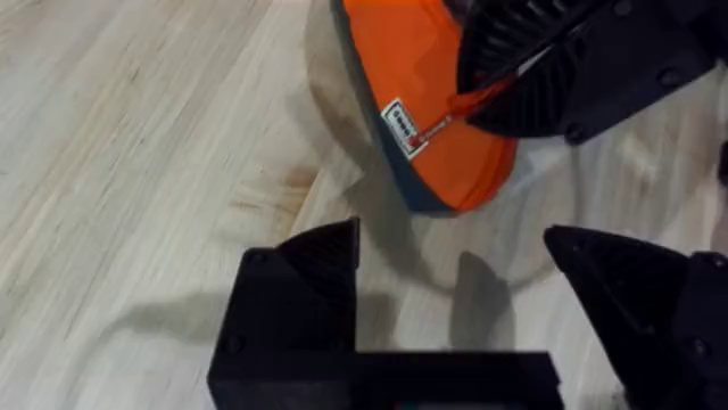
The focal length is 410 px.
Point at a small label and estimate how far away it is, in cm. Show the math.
Location: (395, 115)
Opposite edges: (389, 104), (418, 153)
Size in the image = sqrt((418 - 389)^2 + (153 - 104)^2) = 57 px
Physical size: about 3.9 cm
Distance = focal length * physical size / size in the image = 410 * 3.9 / 57 = 28.1 cm
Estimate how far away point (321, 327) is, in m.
0.133
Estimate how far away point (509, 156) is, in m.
0.249
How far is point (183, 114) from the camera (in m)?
0.299
